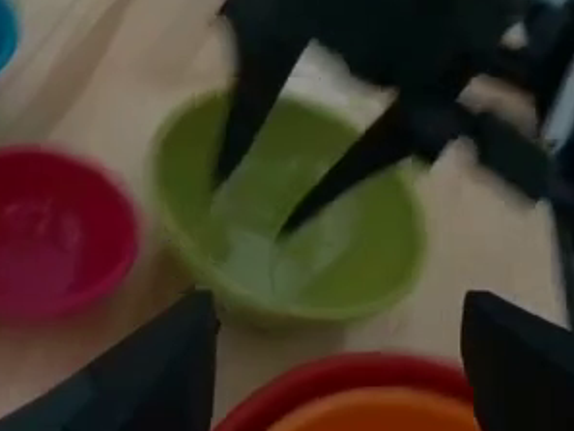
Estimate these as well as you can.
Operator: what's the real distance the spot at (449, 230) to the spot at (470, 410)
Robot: 26 cm
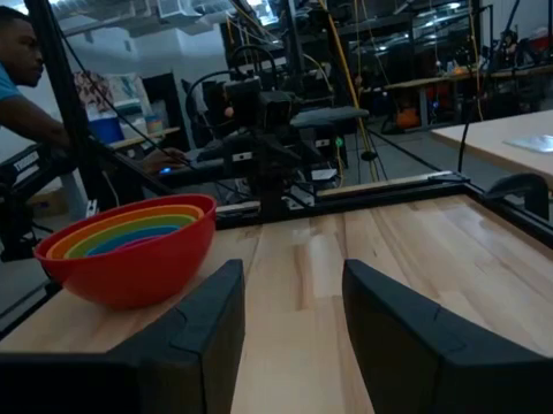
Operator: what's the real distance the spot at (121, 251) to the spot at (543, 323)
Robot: 45 cm
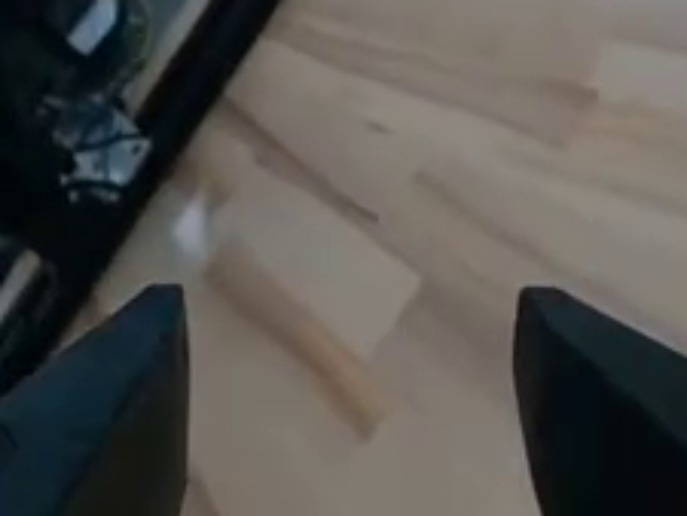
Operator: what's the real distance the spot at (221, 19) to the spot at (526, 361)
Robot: 64 cm
